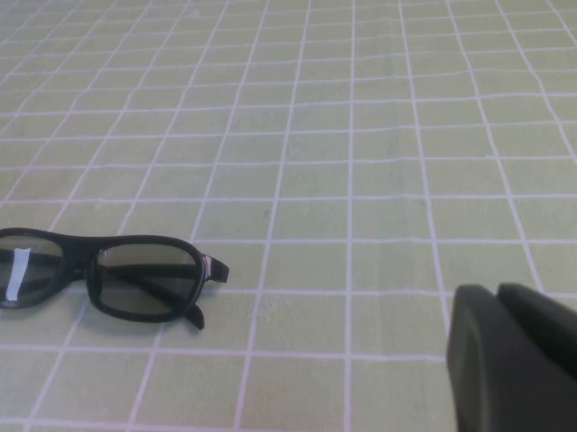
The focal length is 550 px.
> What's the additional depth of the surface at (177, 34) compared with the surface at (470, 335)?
52.8 centimeters.
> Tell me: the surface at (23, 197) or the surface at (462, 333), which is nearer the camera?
The surface at (462, 333).
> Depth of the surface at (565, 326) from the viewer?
9.5 centimeters.
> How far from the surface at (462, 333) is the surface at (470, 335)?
0.8 centimeters.
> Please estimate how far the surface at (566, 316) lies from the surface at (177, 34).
61.2 centimeters.
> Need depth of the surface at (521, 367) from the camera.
8.2 centimeters.
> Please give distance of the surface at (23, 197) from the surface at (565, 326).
40.6 centimeters.
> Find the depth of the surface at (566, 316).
9.9 centimeters.
